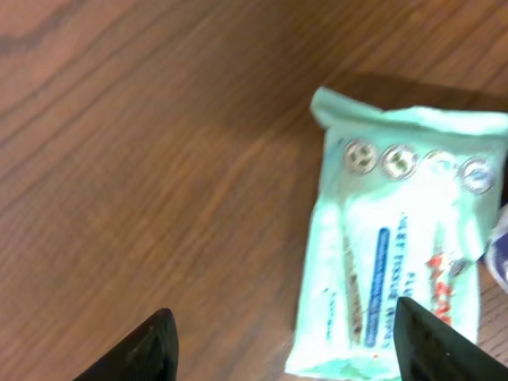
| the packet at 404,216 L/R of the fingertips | Right |
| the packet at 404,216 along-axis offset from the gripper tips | 6.1 centimeters |
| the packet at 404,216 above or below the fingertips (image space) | Above |
